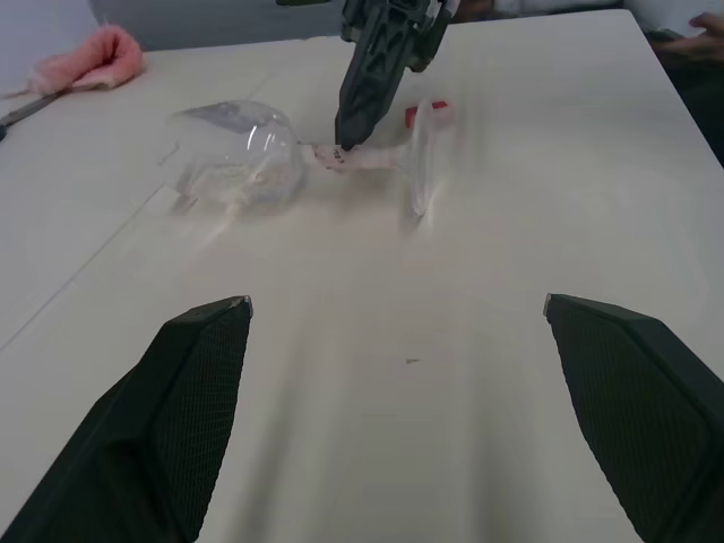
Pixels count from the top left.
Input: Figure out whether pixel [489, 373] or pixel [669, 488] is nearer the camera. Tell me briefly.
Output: Pixel [669, 488] is nearer.
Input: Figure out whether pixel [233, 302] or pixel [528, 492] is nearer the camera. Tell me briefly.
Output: Pixel [233, 302] is nearer.
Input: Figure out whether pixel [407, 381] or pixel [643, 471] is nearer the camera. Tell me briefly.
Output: Pixel [643, 471] is nearer.
